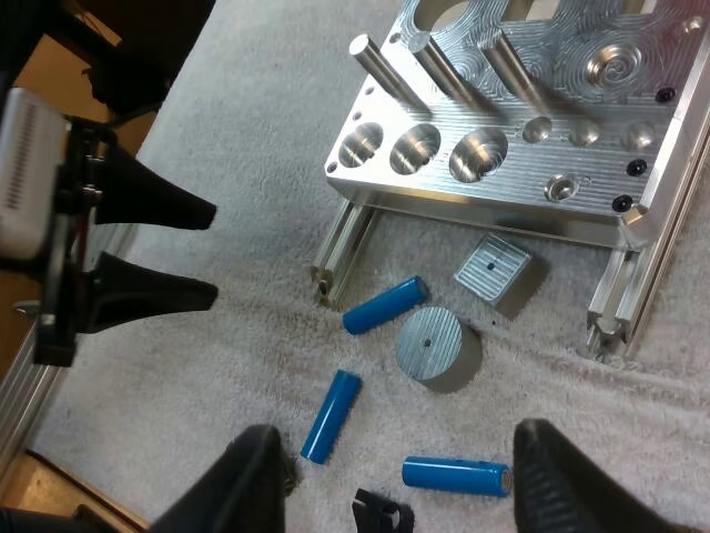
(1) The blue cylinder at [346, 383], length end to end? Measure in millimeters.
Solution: 64 millimeters
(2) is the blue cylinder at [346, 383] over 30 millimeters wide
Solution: no
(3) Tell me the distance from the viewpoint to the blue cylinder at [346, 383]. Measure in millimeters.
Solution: 472 millimeters
